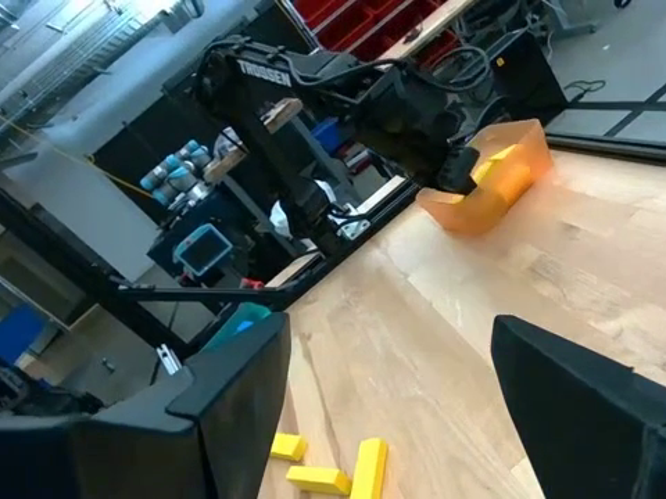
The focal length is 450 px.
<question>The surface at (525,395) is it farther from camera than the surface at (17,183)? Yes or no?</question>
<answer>no</answer>
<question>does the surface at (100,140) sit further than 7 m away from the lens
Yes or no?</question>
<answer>no</answer>
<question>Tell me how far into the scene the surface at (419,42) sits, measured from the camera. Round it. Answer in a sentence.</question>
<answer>From the look of it, the surface at (419,42) is 3.0 m from the camera.</answer>
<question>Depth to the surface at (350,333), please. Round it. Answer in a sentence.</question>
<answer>The depth of the surface at (350,333) is 0.7 m.</answer>
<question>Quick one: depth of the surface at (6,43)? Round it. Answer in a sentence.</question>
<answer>The distance between the lens and the surface at (6,43) is 3.9 m.</answer>
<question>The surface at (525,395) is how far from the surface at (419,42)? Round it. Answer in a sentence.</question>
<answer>The real-world distance between the surface at (419,42) and the surface at (525,395) is approximately 3.3 m.</answer>
